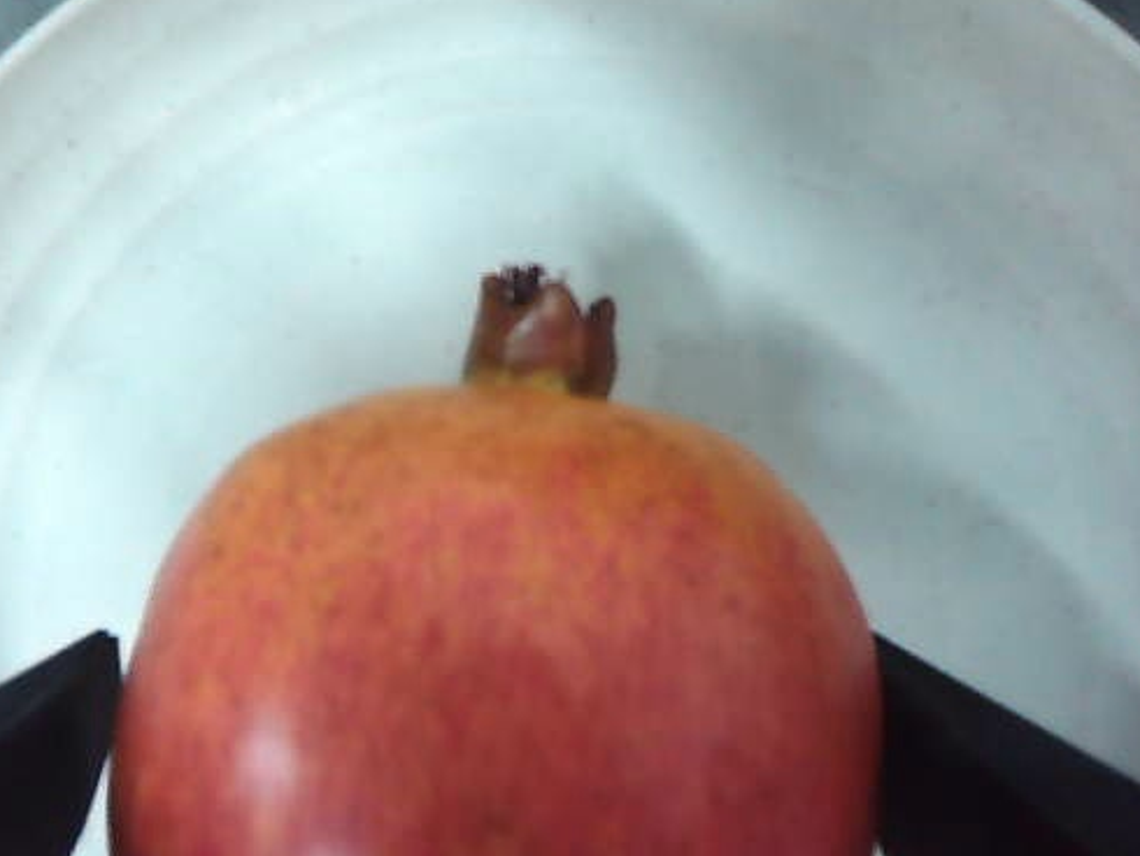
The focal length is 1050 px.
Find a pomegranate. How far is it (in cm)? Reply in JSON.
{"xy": [496, 671], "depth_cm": 7.9}
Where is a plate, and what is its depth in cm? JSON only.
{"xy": [180, 203], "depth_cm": 14.6}
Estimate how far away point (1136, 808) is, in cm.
8.3
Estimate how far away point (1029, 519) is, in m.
0.135
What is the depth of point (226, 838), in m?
0.078
